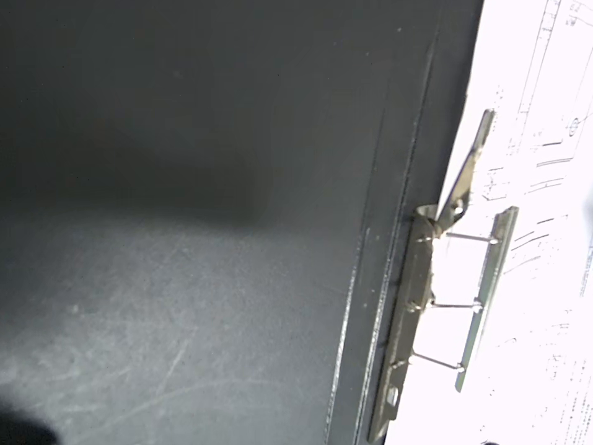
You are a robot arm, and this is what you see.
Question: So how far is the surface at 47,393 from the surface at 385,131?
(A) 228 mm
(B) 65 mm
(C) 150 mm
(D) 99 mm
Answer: D

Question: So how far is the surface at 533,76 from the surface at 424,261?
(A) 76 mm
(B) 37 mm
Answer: A

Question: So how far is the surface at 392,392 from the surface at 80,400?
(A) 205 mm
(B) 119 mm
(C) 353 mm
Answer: B

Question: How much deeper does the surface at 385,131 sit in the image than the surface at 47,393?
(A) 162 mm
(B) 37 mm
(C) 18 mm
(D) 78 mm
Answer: B

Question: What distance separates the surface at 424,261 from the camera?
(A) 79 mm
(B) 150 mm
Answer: B

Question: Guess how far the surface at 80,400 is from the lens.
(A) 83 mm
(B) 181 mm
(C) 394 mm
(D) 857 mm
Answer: A

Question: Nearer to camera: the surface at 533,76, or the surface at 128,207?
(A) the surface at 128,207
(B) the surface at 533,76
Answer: A

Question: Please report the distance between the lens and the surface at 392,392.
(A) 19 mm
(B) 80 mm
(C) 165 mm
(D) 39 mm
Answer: C

